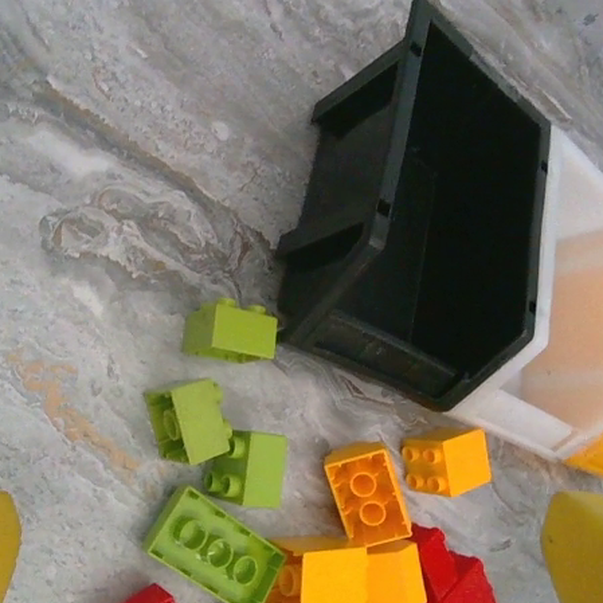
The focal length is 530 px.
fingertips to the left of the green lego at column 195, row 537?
no
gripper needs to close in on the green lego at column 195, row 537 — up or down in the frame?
down
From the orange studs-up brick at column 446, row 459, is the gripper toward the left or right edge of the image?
left
